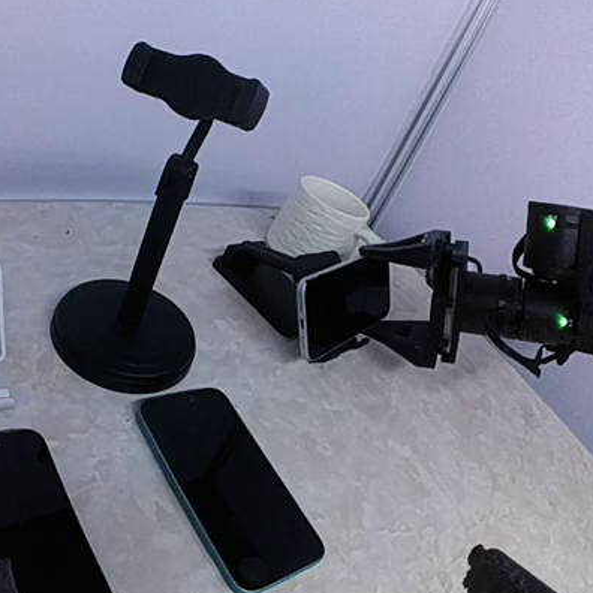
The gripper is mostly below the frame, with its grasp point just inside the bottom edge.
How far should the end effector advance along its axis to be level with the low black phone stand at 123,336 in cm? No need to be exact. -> 28
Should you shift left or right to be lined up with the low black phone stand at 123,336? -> left
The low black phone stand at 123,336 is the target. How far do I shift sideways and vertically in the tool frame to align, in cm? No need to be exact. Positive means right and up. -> [-8, -9]
